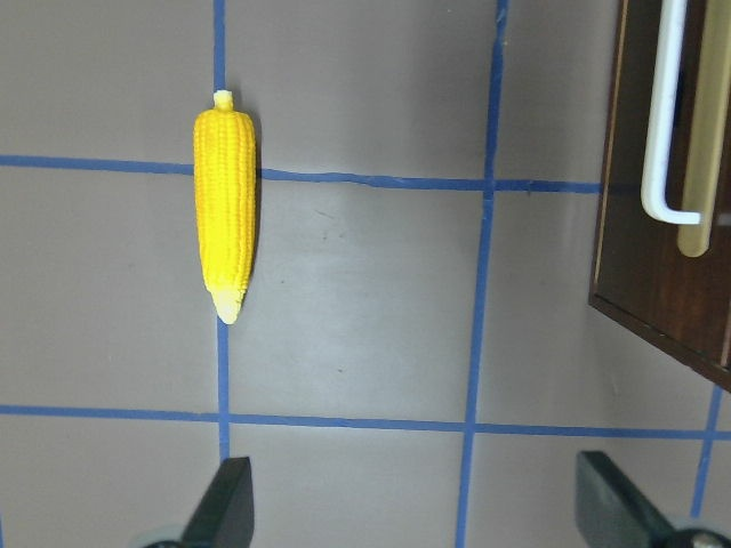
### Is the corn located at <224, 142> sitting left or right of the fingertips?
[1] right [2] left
2

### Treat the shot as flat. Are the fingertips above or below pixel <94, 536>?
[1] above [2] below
1

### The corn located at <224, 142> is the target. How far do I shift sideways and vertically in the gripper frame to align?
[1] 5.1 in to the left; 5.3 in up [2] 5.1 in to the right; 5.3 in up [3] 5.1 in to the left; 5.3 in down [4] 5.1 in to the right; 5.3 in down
1

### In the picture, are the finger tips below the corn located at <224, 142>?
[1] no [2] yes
2

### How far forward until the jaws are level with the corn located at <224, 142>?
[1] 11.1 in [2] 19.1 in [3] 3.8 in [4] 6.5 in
1

